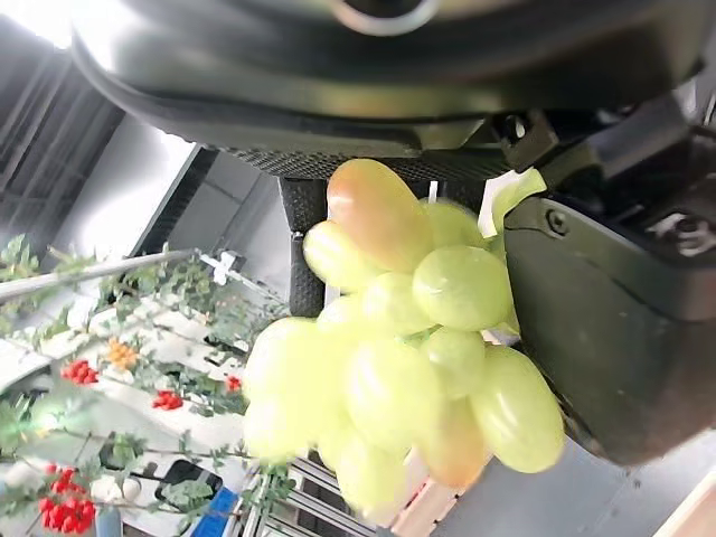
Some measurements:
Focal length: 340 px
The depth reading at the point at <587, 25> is 1.7 inches.
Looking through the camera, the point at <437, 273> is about 3.1 inches away.
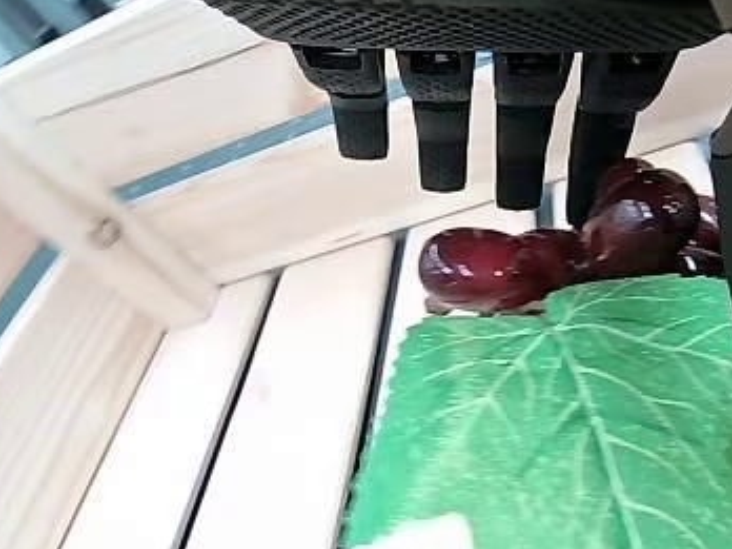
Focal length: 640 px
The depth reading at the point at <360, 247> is 11.9 inches.
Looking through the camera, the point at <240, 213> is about 12.4 inches away.
